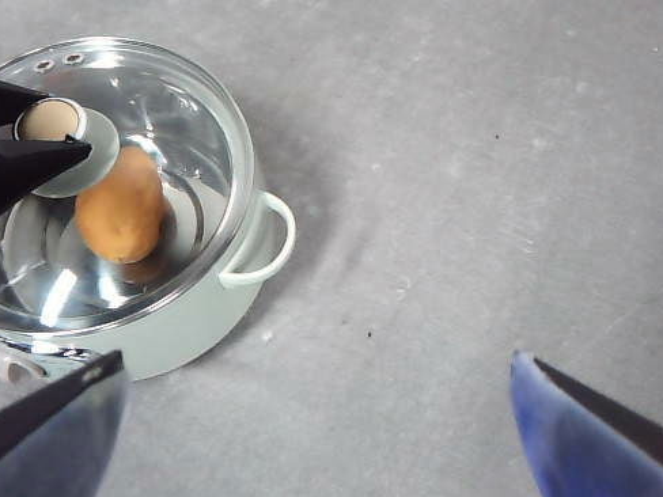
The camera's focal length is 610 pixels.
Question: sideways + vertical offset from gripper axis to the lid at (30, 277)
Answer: left 232mm and down 129mm

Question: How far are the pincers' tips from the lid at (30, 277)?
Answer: approx 429mm

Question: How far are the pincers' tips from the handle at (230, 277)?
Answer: approx 287mm

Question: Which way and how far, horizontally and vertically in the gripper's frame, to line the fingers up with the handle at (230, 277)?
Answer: left 61mm and down 96mm

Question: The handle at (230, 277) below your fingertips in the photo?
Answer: no

